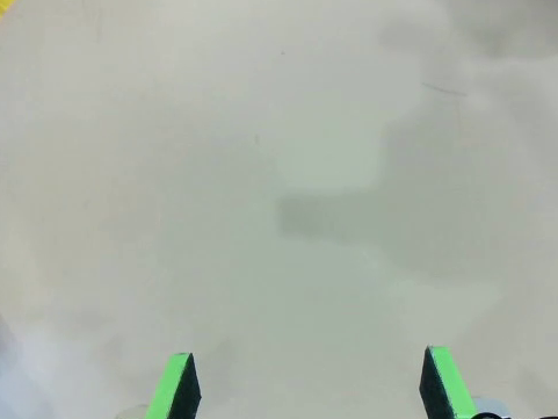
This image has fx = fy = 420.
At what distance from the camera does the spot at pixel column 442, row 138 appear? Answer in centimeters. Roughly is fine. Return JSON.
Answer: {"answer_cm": 26}
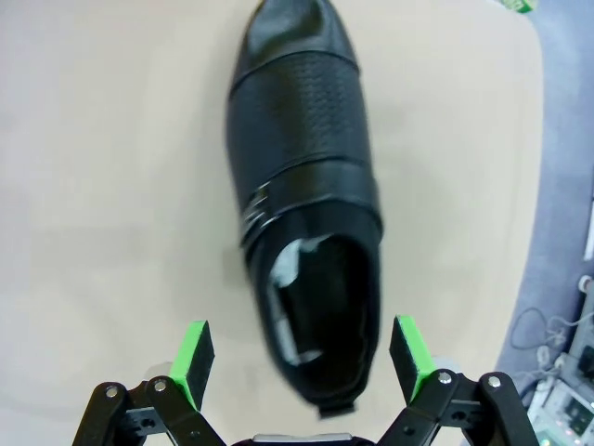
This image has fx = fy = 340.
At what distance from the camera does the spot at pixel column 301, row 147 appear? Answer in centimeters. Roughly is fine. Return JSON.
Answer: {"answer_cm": 17}
